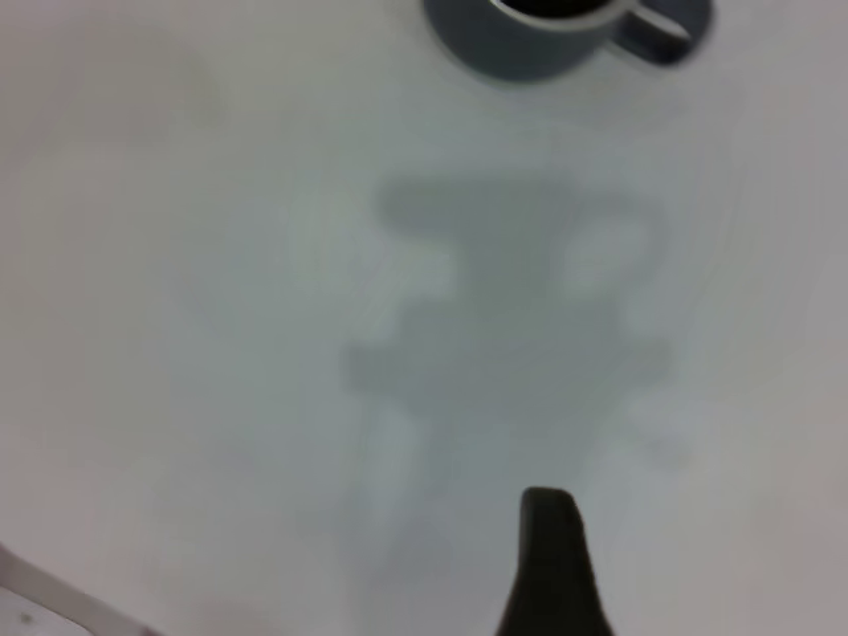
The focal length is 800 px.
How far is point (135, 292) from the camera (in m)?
0.384
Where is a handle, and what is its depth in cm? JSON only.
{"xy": [664, 47], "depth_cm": 39.6}
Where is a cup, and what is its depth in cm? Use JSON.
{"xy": [517, 40], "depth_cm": 32.9}
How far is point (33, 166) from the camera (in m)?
0.375
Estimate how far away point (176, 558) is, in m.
0.397
